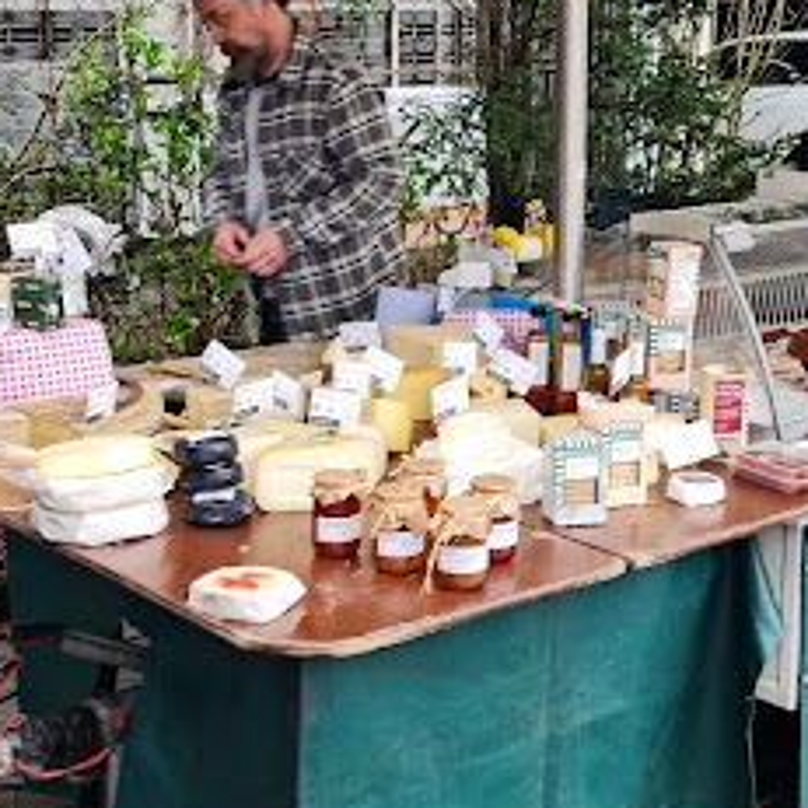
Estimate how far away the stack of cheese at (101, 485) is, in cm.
349.2
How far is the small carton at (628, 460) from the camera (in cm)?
377.0
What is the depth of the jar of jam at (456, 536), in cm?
334.2
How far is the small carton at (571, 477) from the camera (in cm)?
365.6
